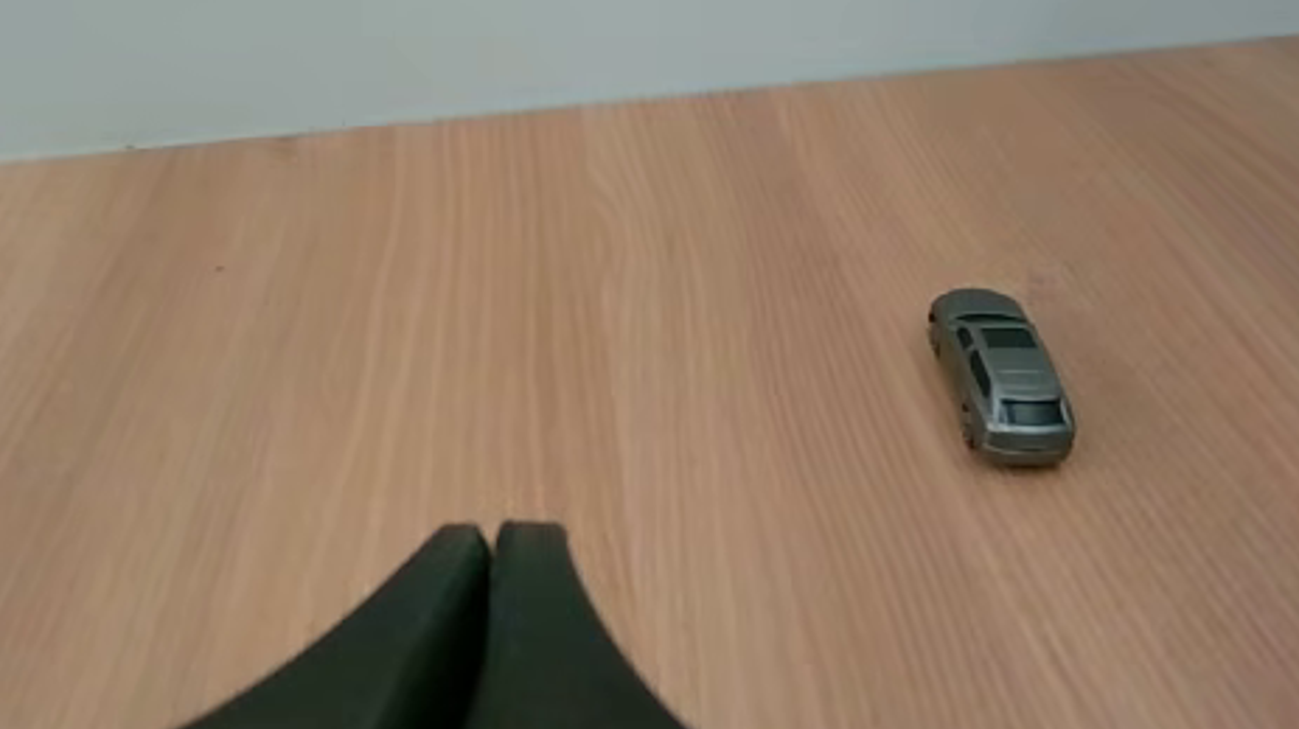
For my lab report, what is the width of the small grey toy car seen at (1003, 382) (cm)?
Looks like 2.7 centimetres.
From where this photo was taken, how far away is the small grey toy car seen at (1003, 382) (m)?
0.291 metres from the camera.
